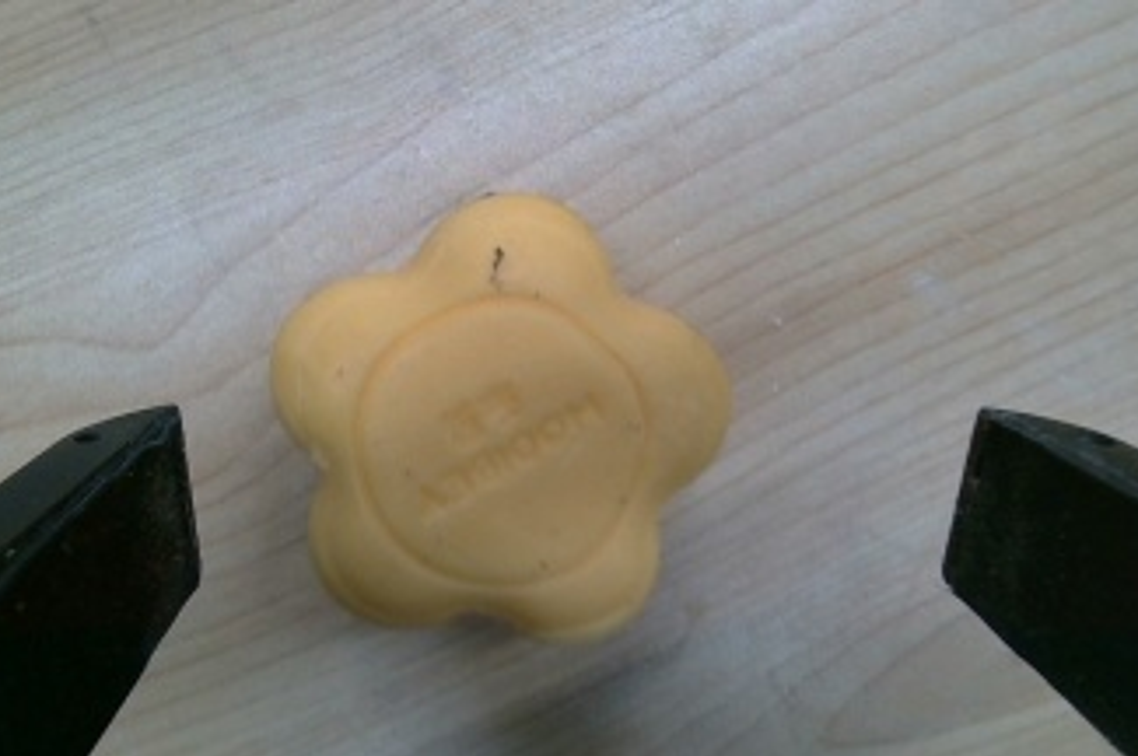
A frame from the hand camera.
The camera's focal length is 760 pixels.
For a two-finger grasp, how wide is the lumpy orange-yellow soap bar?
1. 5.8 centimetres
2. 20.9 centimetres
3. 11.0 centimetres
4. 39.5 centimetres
1

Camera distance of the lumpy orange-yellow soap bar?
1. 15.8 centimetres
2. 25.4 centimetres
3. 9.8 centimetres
3

